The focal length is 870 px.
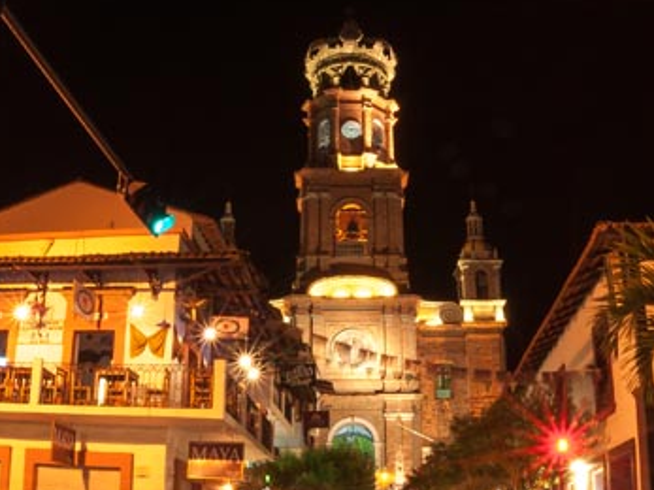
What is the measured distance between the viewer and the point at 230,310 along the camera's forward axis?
26079 mm

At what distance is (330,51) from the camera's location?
6952 centimetres

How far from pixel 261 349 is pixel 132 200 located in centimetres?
2013

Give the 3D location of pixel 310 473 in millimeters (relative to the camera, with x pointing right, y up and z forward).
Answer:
(-695, -9458, 35229)

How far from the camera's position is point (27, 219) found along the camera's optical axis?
2725 cm

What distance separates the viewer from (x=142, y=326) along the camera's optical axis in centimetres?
2266

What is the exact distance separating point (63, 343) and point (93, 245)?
3268 millimetres

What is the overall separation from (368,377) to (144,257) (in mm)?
40042

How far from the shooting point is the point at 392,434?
59.7 meters

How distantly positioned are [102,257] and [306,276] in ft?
135

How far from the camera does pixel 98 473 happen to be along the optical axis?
21355 mm

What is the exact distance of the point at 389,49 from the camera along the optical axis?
71391 mm

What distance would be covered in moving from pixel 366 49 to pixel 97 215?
152ft

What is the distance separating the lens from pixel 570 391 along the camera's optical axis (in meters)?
30.4

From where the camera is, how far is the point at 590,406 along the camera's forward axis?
28.9 metres

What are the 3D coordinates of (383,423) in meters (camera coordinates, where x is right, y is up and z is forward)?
(3.93, -12.51, 59.91)

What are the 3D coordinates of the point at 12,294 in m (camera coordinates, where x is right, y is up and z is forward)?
(-8.43, -1.39, 23.26)

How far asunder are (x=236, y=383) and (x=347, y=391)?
118 feet
